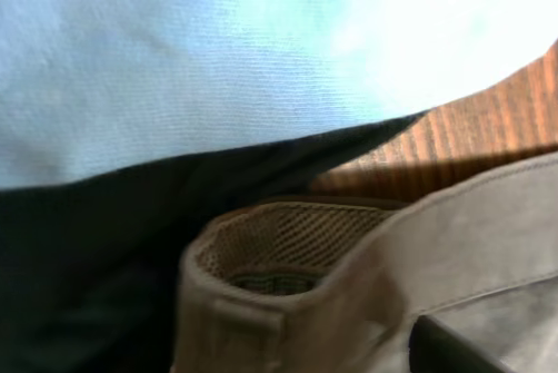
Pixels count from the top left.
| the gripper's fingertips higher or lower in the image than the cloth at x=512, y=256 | lower |
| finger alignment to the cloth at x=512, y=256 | 7 centimetres right and 1 centimetre up |
